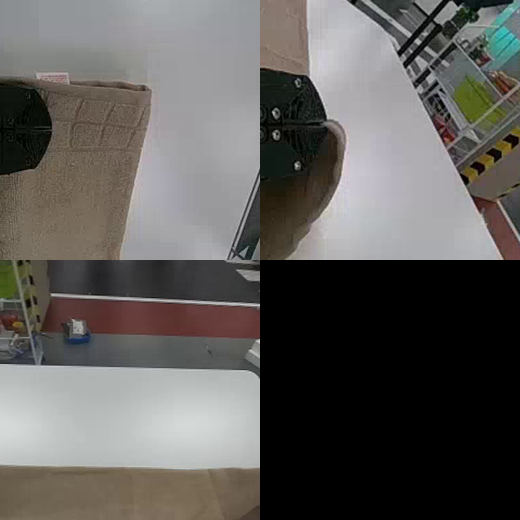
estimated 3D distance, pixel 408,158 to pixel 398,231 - 0.196 metres
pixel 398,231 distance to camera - 0.411 metres
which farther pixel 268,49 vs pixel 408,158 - pixel 408,158
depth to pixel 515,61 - 2.478 metres
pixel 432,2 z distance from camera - 10.366 metres
